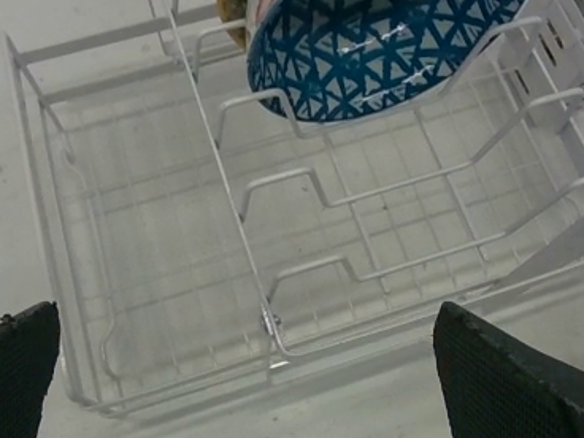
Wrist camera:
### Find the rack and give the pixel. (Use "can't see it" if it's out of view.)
column 154, row 259

